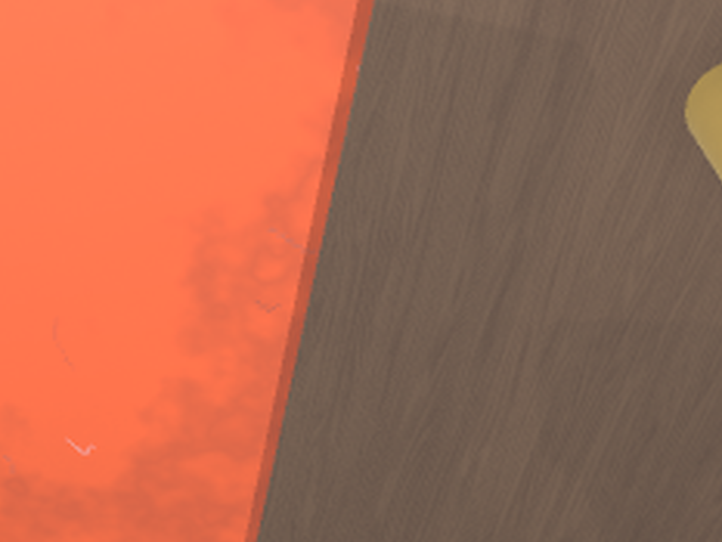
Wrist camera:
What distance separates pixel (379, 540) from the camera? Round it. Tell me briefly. Close to 131 cm.
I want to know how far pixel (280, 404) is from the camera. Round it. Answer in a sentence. I'd say 15 cm.
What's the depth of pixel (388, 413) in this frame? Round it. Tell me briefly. Approximately 120 cm.
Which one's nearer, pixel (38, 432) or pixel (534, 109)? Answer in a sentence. It looks like pixel (38, 432) is nearer.
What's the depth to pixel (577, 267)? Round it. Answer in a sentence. That's 109 cm.
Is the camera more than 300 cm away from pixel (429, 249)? no
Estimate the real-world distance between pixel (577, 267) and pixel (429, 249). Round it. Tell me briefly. About 16 cm apart.
